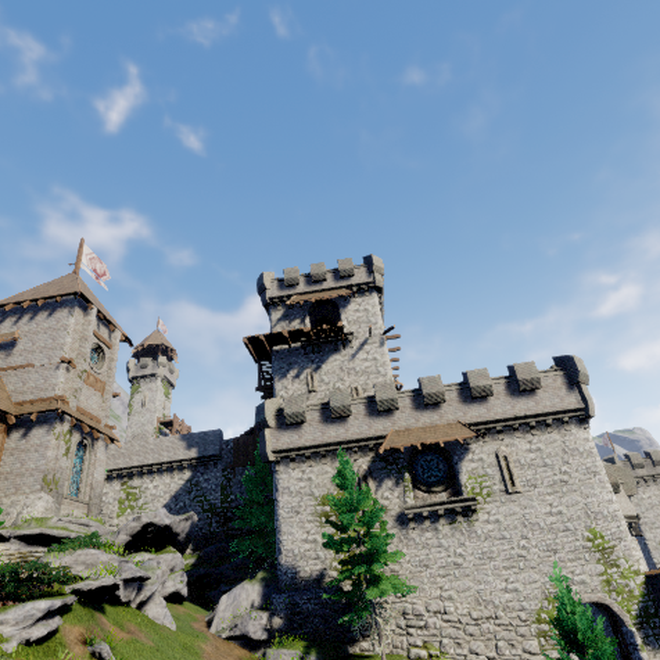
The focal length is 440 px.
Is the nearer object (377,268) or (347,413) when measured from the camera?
(347,413)

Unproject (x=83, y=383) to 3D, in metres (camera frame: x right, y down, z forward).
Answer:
(-17.34, 3.95, 31.08)

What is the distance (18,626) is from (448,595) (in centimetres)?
1964

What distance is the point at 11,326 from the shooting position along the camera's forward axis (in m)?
31.9

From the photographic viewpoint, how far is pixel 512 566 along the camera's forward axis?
23153 millimetres

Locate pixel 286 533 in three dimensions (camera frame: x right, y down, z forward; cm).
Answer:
(-258, 1218, 2540)

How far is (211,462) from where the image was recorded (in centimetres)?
4175

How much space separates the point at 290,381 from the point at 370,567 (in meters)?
18.9

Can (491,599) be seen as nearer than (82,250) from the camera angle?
Yes

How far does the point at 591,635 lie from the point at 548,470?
10845mm

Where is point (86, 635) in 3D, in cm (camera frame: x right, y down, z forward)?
(-788, 996, 1357)

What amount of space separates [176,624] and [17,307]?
2515 cm

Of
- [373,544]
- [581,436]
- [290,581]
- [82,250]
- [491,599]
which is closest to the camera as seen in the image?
[373,544]

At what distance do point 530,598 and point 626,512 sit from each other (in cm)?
1113

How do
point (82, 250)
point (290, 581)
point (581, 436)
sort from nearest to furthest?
point (290, 581) → point (581, 436) → point (82, 250)

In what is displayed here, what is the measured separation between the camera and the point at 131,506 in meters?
40.4

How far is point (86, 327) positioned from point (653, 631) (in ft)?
127

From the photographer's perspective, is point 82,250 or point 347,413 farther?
point 82,250

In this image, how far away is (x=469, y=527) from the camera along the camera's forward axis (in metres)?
24.4

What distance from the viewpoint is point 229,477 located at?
4077cm

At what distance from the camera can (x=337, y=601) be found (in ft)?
74.7

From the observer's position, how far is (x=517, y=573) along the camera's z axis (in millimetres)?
22941

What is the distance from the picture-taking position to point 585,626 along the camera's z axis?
14888 mm
